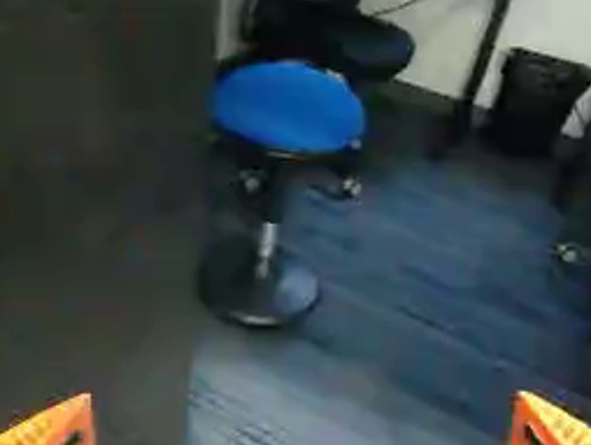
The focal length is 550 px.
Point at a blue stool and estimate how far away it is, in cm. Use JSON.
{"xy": [287, 115], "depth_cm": 109.4}
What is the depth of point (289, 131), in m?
1.07
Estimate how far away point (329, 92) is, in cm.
116.7
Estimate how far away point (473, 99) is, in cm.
264.6
